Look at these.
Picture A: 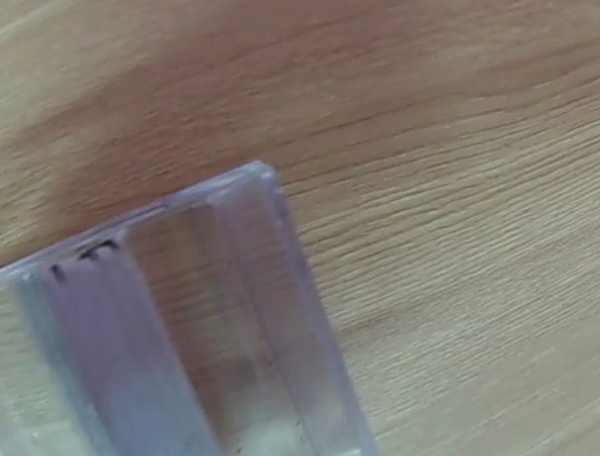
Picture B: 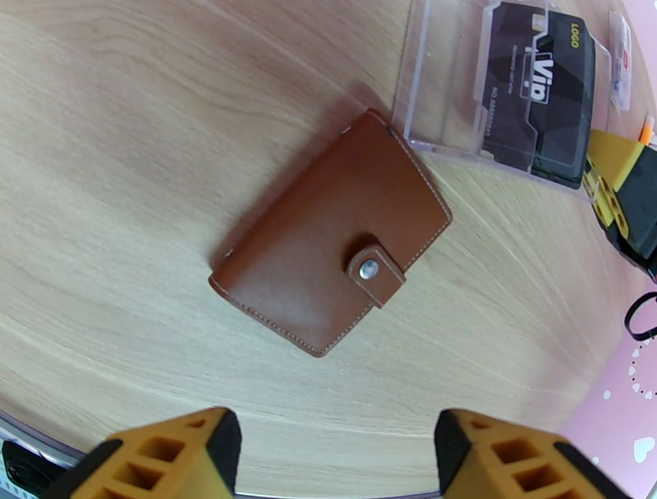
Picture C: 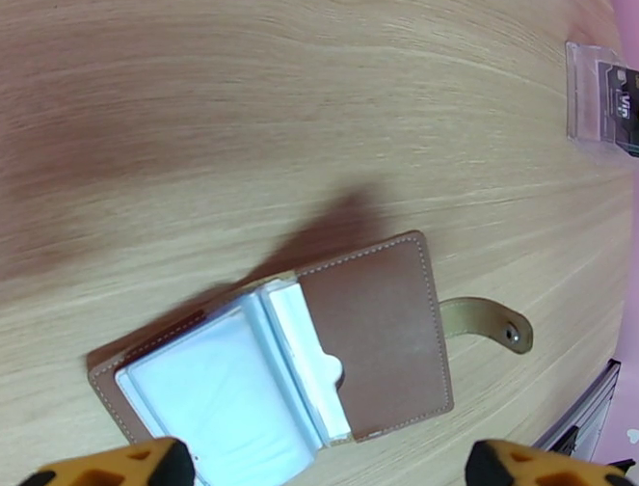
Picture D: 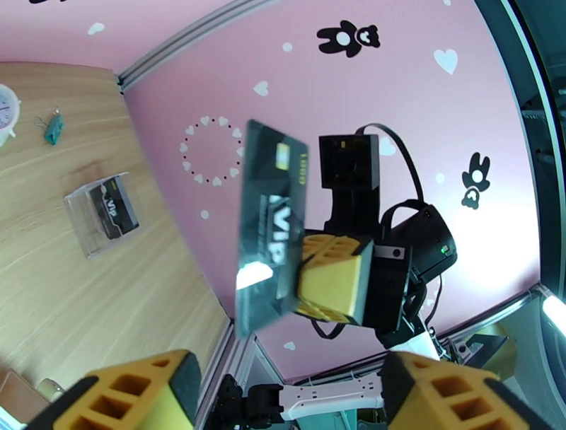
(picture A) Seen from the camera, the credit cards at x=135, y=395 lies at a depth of four inches.
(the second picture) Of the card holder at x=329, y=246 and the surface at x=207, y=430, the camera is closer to the surface at x=207, y=430.
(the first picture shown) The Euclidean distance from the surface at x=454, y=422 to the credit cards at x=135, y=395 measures five inches.
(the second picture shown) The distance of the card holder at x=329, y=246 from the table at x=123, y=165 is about four inches.
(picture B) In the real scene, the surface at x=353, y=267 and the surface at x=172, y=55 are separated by five inches, point to point.
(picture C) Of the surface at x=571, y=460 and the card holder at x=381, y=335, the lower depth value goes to the surface at x=571, y=460.
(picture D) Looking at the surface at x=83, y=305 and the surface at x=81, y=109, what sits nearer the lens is the surface at x=83, y=305.
